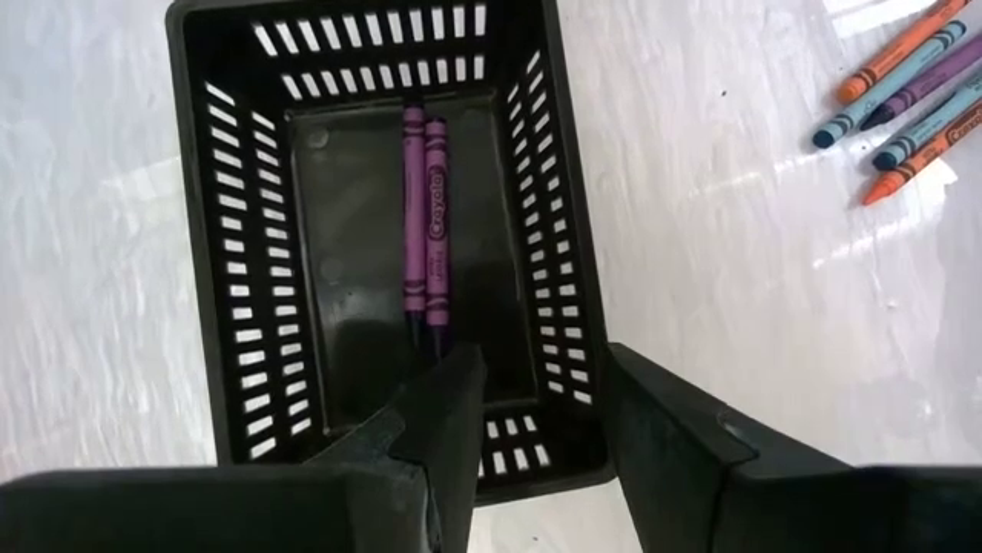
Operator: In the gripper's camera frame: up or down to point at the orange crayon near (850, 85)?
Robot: up
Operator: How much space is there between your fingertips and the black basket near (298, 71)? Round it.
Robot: 5 inches
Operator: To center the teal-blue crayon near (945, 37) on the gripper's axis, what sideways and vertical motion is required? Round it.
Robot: 7 inches to the right and 3 inches up
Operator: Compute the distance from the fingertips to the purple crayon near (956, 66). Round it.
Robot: 10 inches
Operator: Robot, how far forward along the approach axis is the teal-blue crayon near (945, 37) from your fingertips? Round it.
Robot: 6 inches
